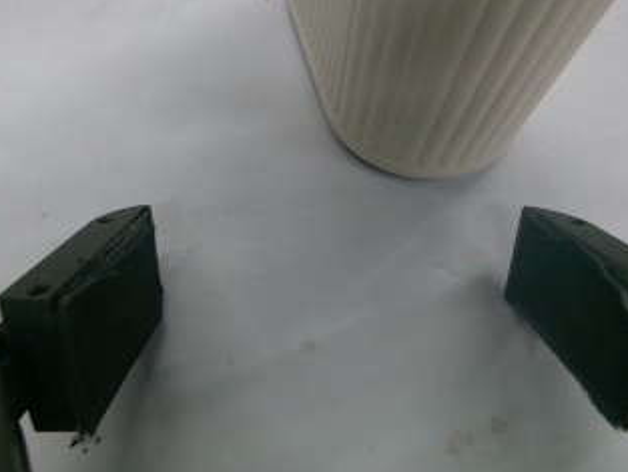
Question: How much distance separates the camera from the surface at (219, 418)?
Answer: approximately 9.2 cm

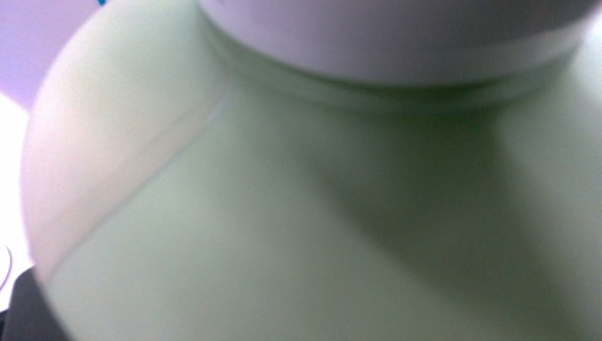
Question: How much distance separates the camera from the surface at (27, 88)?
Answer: approximately 30.9 cm

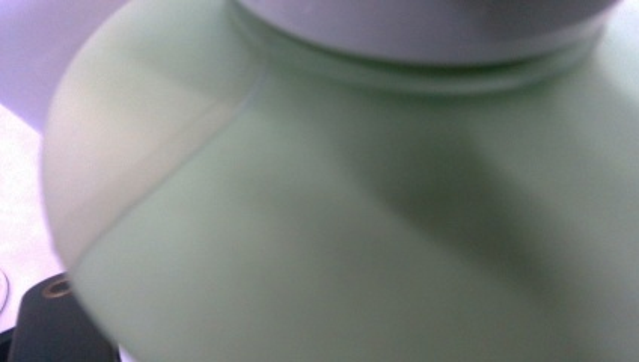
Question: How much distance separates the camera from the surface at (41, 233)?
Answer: approximately 23.7 cm

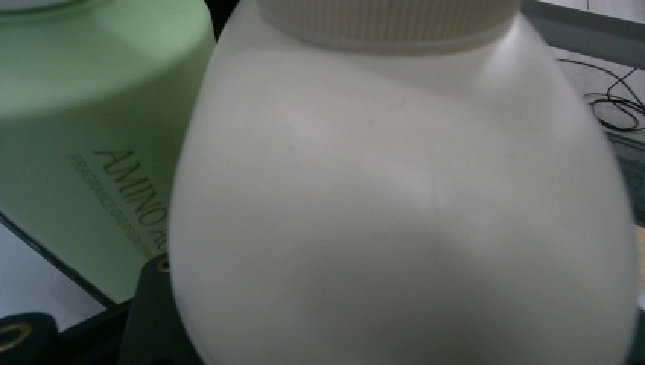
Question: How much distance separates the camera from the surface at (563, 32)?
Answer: approximately 118.7 cm

